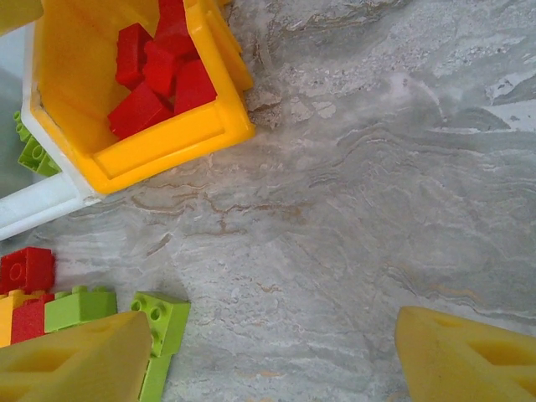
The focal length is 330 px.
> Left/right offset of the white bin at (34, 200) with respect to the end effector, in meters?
left: 0.172m
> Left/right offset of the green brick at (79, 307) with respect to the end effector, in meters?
left: 0.123m
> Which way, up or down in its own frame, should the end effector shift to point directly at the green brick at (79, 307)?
down
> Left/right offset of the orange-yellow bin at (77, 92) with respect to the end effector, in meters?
left: 0.132m
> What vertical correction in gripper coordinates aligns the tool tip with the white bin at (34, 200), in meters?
down: 0.029m
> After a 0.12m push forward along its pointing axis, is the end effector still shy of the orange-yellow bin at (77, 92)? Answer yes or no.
yes
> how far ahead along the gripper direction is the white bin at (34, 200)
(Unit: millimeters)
about 146mm
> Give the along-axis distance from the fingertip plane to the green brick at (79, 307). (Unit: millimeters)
about 90mm
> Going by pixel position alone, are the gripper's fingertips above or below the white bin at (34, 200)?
below
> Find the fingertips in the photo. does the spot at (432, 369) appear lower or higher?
lower
